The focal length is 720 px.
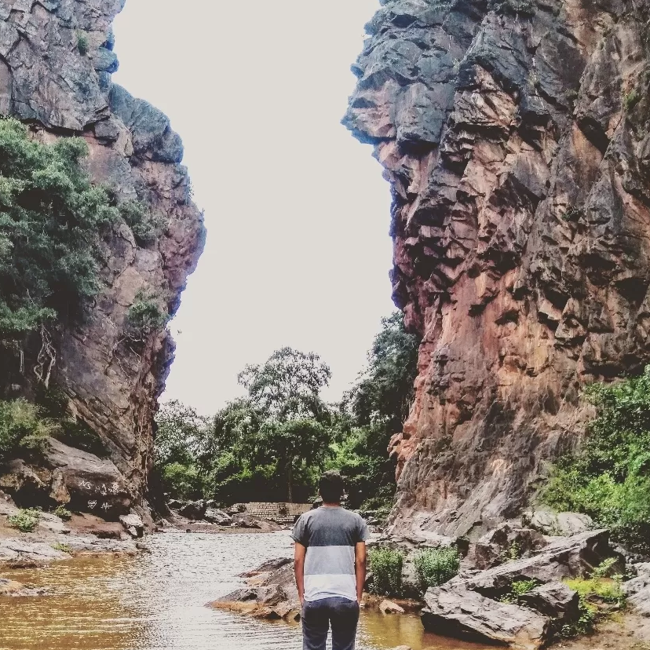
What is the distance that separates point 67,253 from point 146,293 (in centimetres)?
721

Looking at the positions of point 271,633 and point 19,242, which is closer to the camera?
point 271,633

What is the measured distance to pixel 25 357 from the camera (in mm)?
33201

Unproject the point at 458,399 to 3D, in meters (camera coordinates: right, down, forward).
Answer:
(5.45, 3.05, 29.59)

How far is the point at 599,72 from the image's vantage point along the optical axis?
26.1 metres

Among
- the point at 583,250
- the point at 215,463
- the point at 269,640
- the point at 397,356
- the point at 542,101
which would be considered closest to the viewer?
the point at 269,640

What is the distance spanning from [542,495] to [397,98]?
77.9 ft

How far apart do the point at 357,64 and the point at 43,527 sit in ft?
96.9

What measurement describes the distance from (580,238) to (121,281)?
1035 inches

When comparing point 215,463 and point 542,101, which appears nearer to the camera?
point 542,101

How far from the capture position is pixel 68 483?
90.8 feet

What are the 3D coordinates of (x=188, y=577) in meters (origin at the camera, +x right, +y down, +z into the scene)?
(-3.25, 5.98, 16.79)

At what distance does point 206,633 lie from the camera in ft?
31.4

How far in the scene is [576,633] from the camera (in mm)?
8932

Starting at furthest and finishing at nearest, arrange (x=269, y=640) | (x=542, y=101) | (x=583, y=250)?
(x=542, y=101), (x=583, y=250), (x=269, y=640)

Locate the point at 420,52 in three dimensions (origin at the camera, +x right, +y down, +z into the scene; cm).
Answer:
(478, -1367, 3653)

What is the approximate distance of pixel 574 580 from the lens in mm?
10263

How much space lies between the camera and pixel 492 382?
92.4ft

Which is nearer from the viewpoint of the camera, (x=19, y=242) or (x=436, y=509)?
(x=436, y=509)

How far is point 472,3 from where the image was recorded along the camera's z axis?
1372 inches

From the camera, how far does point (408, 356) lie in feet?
139

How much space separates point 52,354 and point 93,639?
1108 inches

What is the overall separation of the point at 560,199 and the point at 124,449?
2407 centimetres
